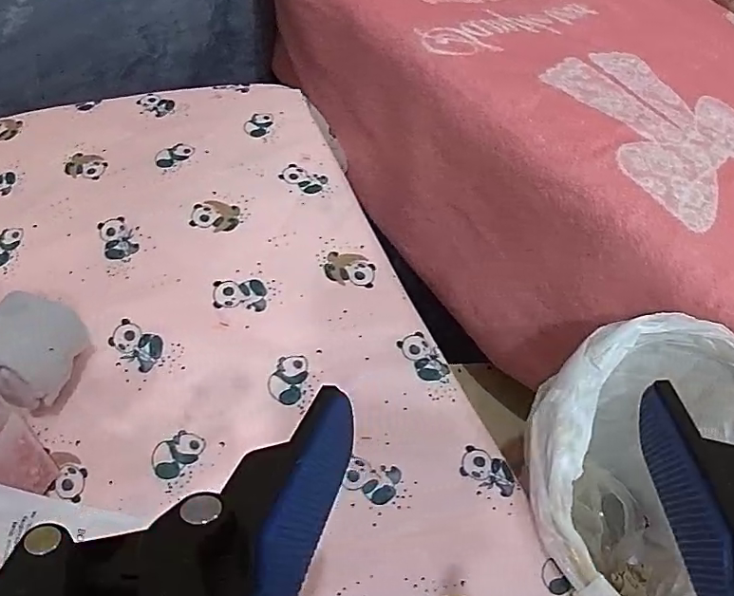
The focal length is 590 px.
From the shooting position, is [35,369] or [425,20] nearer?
[35,369]

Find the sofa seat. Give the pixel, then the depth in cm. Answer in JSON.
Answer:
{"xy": [587, 115], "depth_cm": 47.2}

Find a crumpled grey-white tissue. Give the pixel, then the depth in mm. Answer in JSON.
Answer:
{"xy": [33, 349], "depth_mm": 273}

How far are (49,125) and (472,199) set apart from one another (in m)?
0.384

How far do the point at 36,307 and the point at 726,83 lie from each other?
762 millimetres

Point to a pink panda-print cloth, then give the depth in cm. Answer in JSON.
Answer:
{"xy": [159, 210], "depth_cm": 39.0}

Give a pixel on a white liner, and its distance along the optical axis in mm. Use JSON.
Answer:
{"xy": [691, 363], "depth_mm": 404}

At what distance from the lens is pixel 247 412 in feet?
1.054

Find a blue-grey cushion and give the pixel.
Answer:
[8,20]

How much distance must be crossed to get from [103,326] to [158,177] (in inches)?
5.04

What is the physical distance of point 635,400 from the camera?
1.466ft

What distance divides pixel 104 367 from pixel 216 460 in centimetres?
8.6

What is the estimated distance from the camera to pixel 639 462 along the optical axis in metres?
0.489

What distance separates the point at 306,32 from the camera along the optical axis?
0.626 m

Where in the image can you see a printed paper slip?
(27, 515)

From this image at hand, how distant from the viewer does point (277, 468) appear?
100 millimetres

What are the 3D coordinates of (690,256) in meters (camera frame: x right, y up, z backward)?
(0.250, 0.029, -0.404)

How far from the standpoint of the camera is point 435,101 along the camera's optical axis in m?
0.508

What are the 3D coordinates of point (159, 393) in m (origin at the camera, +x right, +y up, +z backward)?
(-0.119, -0.055, -0.317)

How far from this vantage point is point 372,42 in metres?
0.540

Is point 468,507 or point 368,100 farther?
point 368,100

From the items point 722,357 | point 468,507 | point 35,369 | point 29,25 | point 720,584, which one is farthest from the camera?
point 29,25

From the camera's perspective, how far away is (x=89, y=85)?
597 millimetres
